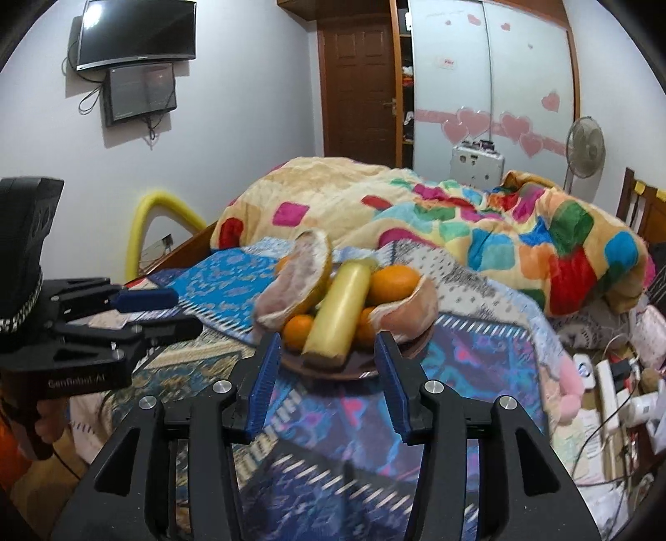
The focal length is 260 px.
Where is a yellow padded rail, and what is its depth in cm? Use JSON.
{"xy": [136, 229], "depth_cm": 98.5}
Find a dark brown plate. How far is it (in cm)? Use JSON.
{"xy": [362, 370], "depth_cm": 20.3}
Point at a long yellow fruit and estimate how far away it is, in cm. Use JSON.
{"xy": [340, 307], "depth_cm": 21.7}
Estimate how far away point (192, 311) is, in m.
0.307
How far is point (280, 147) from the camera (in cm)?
204.4
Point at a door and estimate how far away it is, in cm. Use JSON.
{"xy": [358, 83], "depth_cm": 205.2}
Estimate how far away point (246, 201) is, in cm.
75.1
